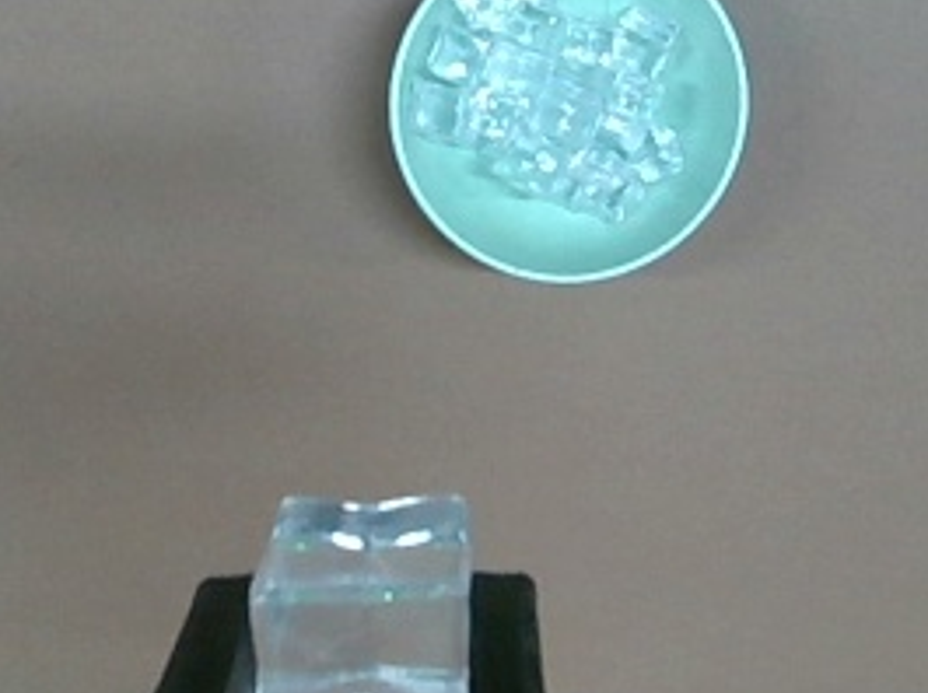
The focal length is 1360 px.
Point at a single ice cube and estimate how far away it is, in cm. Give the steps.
Location: (365, 617)
Edge pixels: (250, 621), (471, 621)
Apparent size = 471 - 250 = 221 px
True size ≈ 2.4 cm
Depth = focal length × true size / apparent size = 1360 × 2.4 / 221 = 14.8 cm
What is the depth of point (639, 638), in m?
0.598
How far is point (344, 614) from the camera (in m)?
0.145
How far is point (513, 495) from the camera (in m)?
0.585
